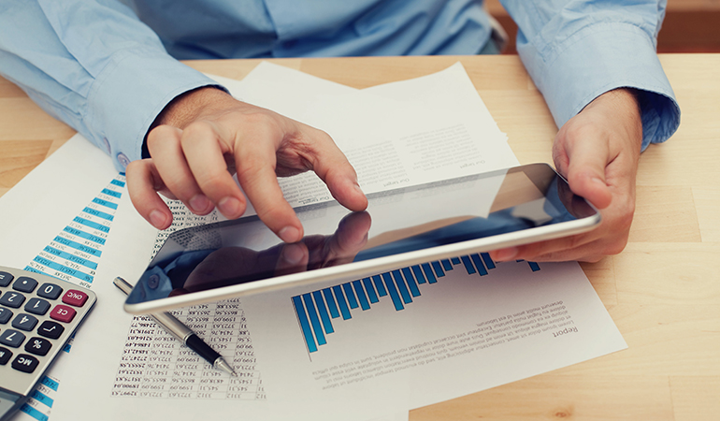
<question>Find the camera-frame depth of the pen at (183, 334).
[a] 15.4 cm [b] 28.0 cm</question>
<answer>[b]</answer>
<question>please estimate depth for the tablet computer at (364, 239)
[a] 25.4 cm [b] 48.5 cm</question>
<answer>[a]</answer>
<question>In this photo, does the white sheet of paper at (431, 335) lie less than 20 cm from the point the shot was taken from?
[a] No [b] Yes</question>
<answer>[a]</answer>
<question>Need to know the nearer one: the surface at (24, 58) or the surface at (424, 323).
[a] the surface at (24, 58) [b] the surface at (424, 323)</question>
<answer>[b]</answer>
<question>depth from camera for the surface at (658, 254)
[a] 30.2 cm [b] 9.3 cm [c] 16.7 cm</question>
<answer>[a]</answer>
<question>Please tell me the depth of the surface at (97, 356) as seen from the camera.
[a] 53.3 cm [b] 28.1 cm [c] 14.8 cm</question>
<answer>[b]</answer>
